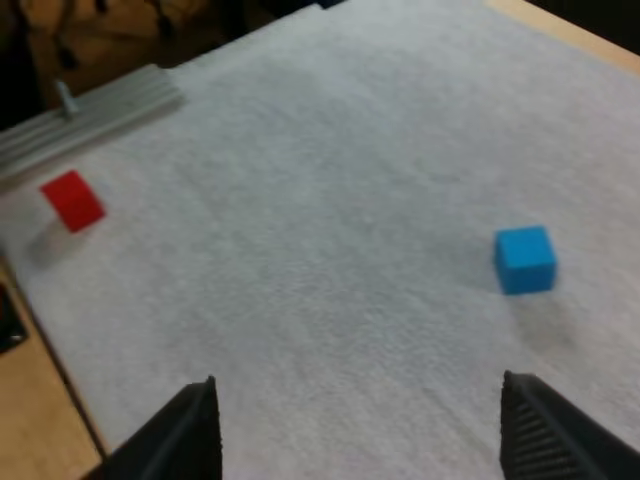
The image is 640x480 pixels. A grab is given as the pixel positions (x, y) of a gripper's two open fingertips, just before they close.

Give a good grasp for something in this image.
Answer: [[49, 224], [104, 194]]

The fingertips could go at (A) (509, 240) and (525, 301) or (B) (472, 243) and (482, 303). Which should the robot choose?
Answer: A

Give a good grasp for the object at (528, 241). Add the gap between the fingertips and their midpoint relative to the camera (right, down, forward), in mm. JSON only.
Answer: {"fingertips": [[482, 277], [559, 262]], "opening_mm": 67, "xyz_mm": [165, 18, 520]}

